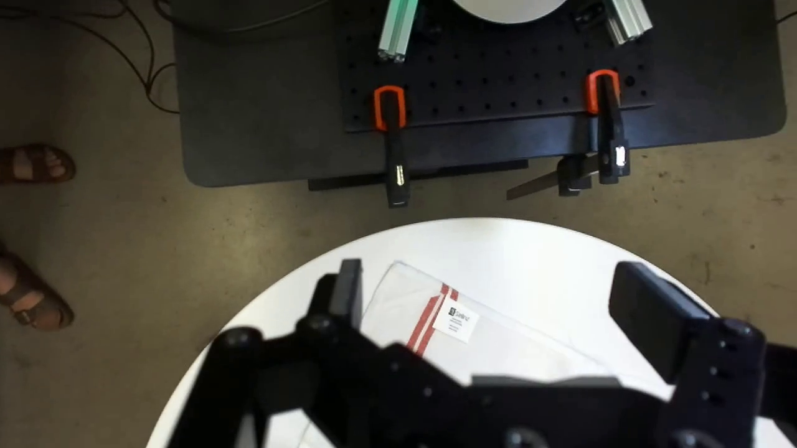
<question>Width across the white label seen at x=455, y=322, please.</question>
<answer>5.2 cm</answer>
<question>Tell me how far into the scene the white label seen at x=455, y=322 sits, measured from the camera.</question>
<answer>60.4 cm</answer>
